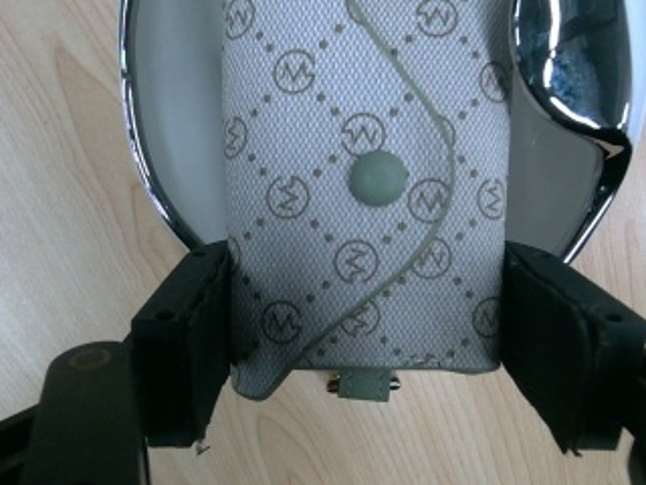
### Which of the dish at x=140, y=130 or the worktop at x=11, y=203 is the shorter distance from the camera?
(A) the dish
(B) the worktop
A

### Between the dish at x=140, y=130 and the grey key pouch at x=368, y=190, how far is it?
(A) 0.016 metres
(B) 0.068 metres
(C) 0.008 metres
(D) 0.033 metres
B

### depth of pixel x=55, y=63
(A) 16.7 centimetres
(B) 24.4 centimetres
A

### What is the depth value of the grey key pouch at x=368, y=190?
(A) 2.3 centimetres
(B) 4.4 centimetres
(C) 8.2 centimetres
C

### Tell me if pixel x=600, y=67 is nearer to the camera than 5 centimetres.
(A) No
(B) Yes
A

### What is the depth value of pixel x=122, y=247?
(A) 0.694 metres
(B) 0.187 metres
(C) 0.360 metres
B

